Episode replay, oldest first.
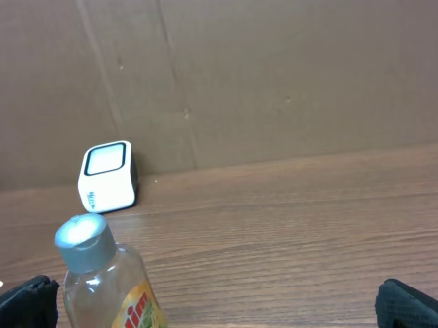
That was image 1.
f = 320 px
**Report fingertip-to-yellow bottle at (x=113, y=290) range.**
Distance is 5.1 in.

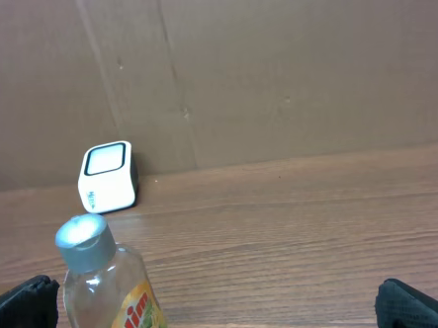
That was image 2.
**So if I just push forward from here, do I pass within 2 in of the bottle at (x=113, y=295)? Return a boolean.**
False

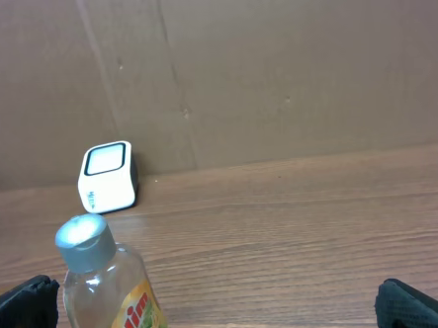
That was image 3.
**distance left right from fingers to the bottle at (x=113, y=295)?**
2.7 in left, approximately.

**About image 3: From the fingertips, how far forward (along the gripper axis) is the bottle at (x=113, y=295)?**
3.1 in or so.

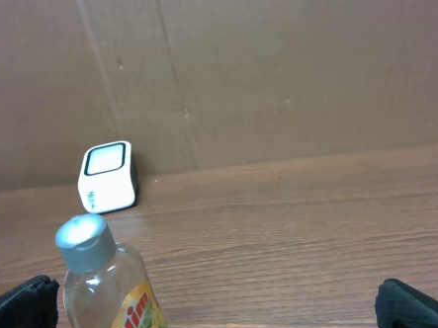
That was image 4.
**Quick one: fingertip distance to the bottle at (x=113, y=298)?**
The gap is 5.2 in.

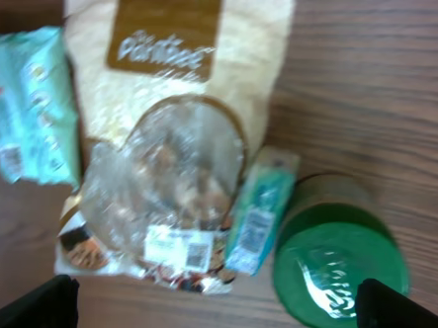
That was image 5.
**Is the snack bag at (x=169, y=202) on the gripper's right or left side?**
Left, as far as I can tell.

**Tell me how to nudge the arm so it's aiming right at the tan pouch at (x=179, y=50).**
It needs 1.1 in left and 2.4 in up.

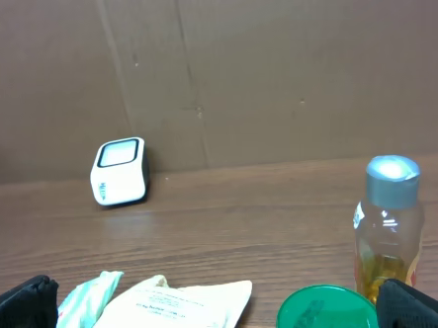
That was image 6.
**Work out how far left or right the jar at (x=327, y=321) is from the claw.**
About 2.5 in right, I think.

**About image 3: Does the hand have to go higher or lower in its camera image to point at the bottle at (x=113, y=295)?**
Down, as the camera sees it.

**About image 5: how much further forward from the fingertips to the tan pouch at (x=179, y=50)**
5.8 in along the approach axis.

